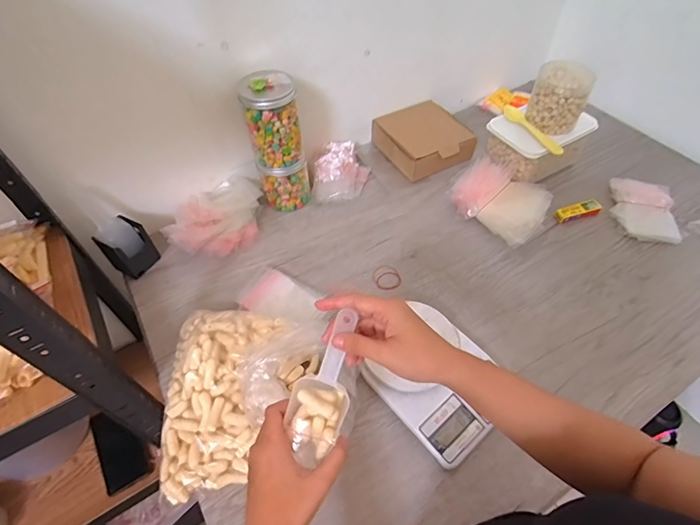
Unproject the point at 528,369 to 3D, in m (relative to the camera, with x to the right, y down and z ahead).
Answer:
(0.265, 0.160, 0.605)

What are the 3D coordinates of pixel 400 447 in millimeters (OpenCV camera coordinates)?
(65, 239, 527)

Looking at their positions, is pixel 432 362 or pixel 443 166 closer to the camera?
pixel 432 362

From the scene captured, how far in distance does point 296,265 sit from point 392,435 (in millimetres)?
319

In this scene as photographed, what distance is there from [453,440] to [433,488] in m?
0.061

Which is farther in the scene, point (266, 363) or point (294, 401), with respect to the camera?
point (266, 363)

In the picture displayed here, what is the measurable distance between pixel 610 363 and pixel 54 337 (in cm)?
72.2

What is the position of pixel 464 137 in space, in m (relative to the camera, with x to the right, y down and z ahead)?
(0.236, -0.258, 0.834)

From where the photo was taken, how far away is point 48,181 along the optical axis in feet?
2.040

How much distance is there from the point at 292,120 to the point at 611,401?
0.640 metres

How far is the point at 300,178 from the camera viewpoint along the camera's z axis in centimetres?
76.4

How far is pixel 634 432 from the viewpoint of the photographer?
1.109 ft

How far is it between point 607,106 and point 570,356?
729mm

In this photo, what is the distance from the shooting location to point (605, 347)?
0.619 meters

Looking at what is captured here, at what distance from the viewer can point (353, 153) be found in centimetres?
85.3

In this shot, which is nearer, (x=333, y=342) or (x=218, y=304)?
(x=333, y=342)

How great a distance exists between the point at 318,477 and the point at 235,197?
1.717 ft

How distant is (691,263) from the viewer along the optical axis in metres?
0.721

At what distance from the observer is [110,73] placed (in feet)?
1.956

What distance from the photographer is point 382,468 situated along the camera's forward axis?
0.505 meters

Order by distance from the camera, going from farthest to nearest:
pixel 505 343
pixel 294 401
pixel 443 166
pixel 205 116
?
pixel 443 166 > pixel 205 116 > pixel 505 343 > pixel 294 401

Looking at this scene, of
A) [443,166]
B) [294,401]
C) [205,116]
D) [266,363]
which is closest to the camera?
[294,401]

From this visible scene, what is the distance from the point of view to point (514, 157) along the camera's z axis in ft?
2.576
